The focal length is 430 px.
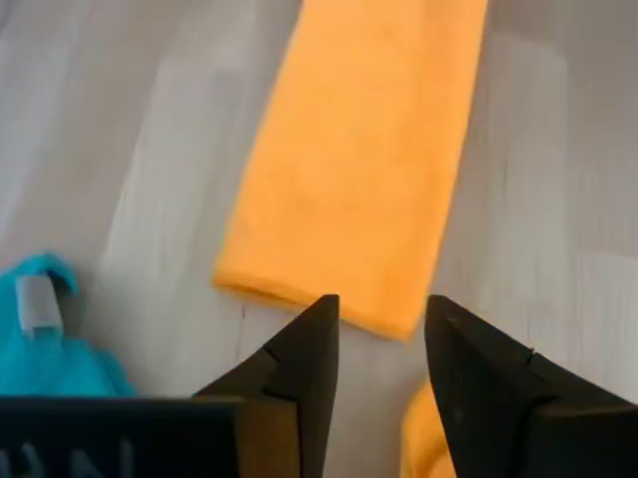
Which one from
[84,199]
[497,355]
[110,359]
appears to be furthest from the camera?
[84,199]

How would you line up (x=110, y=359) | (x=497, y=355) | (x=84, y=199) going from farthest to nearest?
(x=84, y=199), (x=110, y=359), (x=497, y=355)

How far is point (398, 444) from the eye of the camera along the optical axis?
191 mm

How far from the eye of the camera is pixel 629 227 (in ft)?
0.731

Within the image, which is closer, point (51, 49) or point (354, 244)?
point (354, 244)

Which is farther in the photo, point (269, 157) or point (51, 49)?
point (51, 49)

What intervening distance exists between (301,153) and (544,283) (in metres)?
0.140

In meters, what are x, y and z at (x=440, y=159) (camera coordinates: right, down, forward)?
(0.063, -0.041, 0.218)

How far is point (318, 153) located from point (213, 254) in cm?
7.2

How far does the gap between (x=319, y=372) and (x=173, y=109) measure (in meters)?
0.205

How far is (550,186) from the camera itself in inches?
9.01

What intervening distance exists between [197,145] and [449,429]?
7.60 inches

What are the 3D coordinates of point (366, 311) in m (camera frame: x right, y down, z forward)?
(0.021, 0.032, 0.190)

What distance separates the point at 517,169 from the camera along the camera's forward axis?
0.760ft

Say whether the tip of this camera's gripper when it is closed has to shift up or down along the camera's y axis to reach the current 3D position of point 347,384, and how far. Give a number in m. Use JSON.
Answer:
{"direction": "down", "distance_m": 0.047}

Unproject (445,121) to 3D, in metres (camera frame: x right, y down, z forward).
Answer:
(0.068, -0.063, 0.226)

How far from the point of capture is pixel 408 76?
0.759ft

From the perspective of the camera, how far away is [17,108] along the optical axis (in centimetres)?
23.6

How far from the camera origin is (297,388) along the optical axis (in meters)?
0.061

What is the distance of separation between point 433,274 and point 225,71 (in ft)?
0.527

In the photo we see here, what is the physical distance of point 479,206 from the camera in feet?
0.737

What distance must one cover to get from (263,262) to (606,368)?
0.572ft

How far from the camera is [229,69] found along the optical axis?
245 millimetres

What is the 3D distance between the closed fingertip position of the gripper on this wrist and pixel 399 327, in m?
0.087

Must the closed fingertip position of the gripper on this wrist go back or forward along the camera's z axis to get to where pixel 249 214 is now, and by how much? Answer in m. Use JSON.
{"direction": "forward", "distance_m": 0.090}

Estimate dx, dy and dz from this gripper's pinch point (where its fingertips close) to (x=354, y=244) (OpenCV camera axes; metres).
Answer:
(0.000, -0.017, 0.090)
